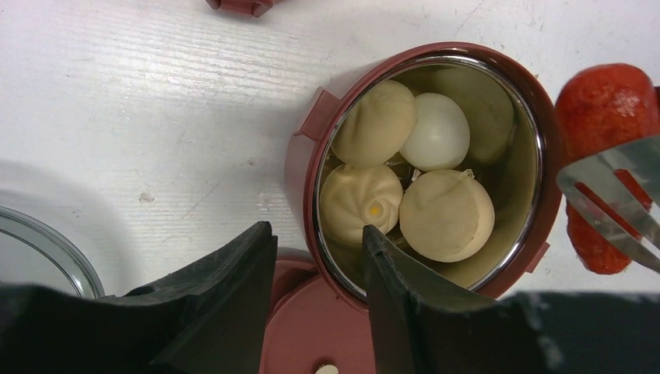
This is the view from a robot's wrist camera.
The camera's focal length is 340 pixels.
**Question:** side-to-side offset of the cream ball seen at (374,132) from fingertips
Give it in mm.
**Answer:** right by 30 mm

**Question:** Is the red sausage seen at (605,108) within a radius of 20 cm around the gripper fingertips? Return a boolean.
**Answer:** true

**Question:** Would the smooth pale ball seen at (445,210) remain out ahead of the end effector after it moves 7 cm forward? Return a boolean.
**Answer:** false

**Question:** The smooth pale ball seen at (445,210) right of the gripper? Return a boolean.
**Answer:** true

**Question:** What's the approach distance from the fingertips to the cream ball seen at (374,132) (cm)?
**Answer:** 6 cm

